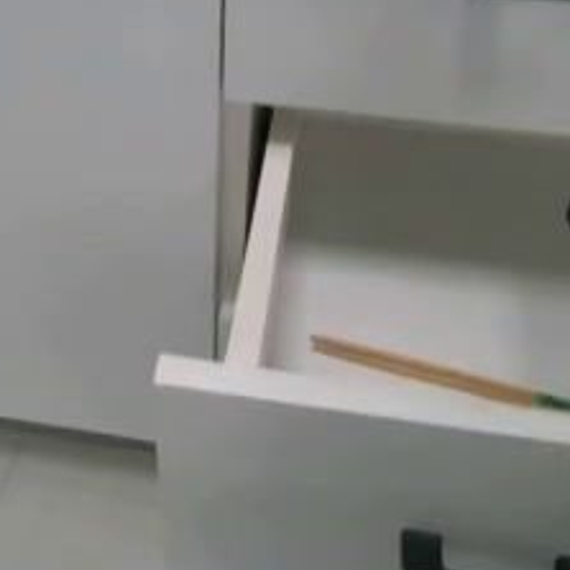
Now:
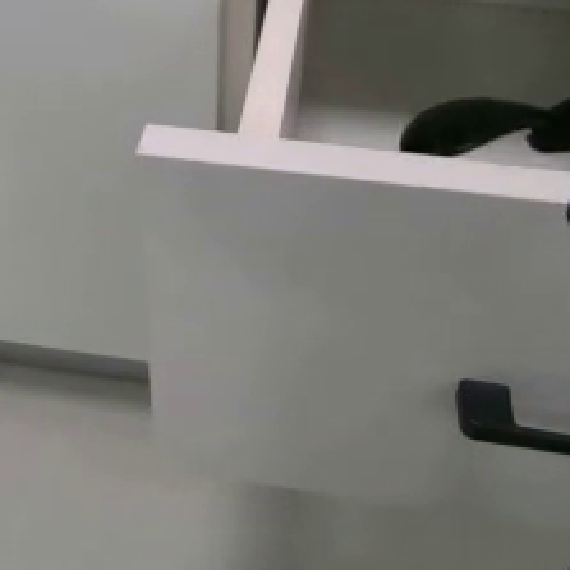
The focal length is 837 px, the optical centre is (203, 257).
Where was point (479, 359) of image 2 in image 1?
[417, 520]
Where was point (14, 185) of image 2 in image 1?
[39, 304]
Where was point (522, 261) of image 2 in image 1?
[444, 463]
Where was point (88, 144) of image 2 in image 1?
[104, 276]
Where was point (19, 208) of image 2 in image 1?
[42, 321]
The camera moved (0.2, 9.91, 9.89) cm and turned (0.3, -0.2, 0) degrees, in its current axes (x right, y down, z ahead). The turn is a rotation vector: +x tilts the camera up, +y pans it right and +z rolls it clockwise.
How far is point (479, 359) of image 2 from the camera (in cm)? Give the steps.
Match in image 1: (417, 520)
Lens distortion: small
Without the rotation = (417, 520) rotated by (-0.3, 0.2, 0) degrees = (420, 525)
Shift in y = 525 - 359 = 166 px
Pixels from centre = 525 - 257 = 268 px
Depth = (focal length · move down - pixels from centre · move ahead) / shift = (837 · 9.91 - 268 · 9.89) / 166 = (8294.67 - 2650.52) / 166 = 5644.15 / 166 = 34.0 cm
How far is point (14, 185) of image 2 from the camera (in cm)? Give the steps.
Match in image 1: (39, 304)
Lens distortion: small
Without the rotation = (39, 304) rotated by (-0.3, 0.2, 0) degrees = (42, 308)
Shift in y = 308 - 185 = 123 px
Pixels from centre = 308 - 257 = 51 px
Depth = (focal length · move down - pixels from centre · move ahead) / shift = (837 · 9.91 - 51 · 9.89) / 123 = (8294.67 - 504.39) / 123 = 7790.28 / 123 = 63.3 cm
